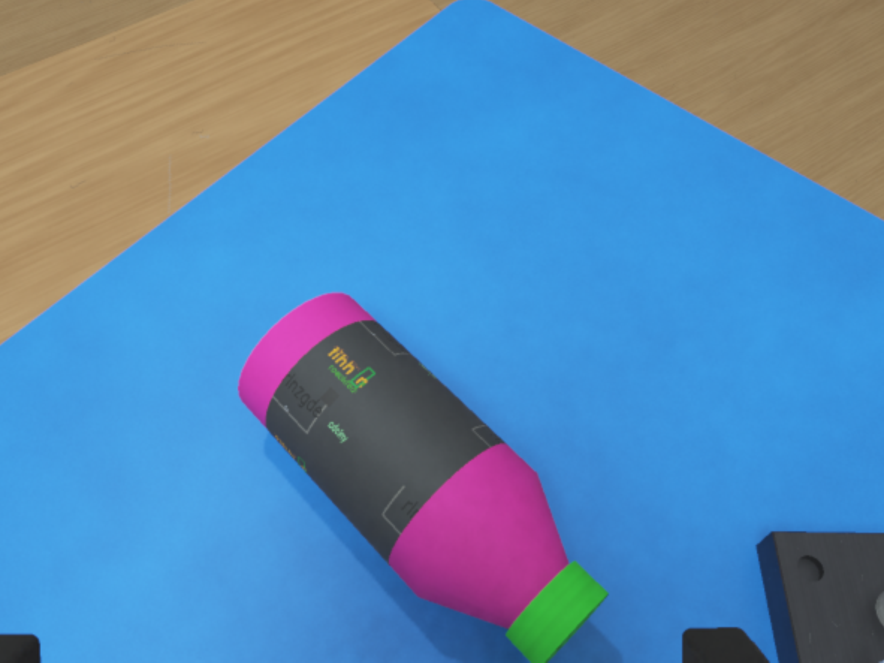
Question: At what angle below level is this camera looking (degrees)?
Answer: 59

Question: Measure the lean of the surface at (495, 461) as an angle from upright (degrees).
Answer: 58

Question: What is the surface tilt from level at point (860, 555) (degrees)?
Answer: 0

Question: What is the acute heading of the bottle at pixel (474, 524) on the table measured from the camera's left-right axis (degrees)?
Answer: 46

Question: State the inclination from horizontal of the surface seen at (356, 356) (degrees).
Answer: 11

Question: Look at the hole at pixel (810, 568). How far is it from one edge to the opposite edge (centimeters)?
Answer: 0.8

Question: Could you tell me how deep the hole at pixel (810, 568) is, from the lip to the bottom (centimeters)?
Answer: 0.4

